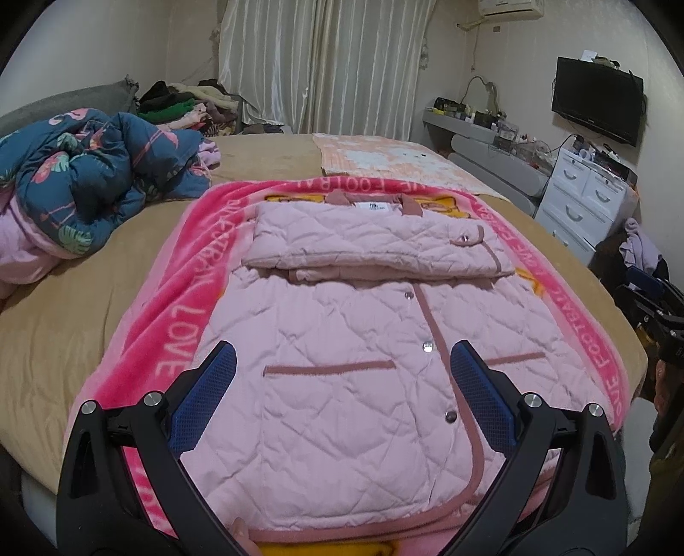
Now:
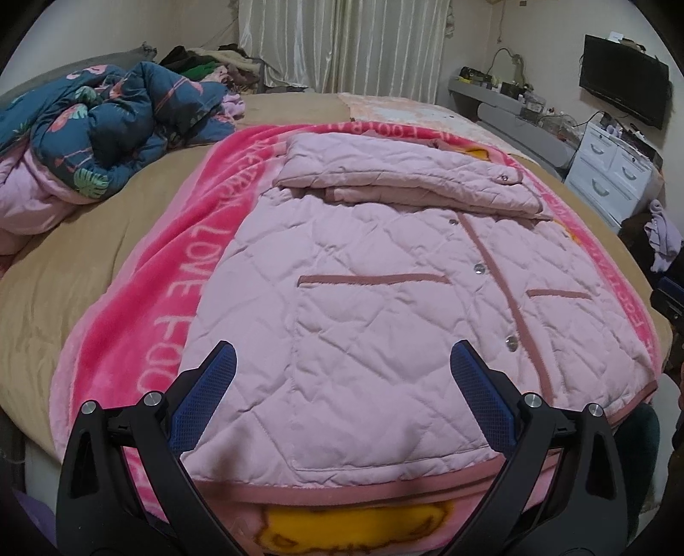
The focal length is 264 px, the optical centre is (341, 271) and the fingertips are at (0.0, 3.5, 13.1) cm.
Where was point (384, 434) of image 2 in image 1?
[330, 496]
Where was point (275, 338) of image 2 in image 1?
[247, 422]
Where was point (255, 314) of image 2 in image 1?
[230, 401]
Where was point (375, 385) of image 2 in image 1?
[323, 461]
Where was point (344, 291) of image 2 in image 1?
[300, 383]
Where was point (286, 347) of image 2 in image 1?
[256, 429]
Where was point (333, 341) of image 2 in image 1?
[291, 426]
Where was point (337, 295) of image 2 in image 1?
[295, 387]
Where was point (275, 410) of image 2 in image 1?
[250, 477]
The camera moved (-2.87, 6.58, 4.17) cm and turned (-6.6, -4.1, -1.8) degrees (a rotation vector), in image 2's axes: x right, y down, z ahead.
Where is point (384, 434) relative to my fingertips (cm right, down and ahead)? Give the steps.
Match in image 1: (330, 496)
Lens distortion: too large to triangulate
Depth ≈ 13.9 cm
Right of the camera ≈ 2.7 cm
Down from the camera ≈ 10.0 cm
Offset = (right, down, depth) − fingertips = (2.7, 10.0, 13.9) − (0.0, 3.5, 13.1) = (2.7, 6.5, 0.8) cm
Between the fingers? no
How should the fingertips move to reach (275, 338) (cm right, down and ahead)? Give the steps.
Match in image 1: (247, 422)
Lens distortion: too large to triangulate
Depth ≈ 18.8 cm
Right of the camera ≈ -4.9 cm
Down from the camera ≈ 4.9 cm
Offset = (right, down, depth) − fingertips = (-4.9, 4.9, 18.8) − (0.0, 3.5, 13.1) = (-4.9, 1.4, 5.7) cm
Between the fingers? no
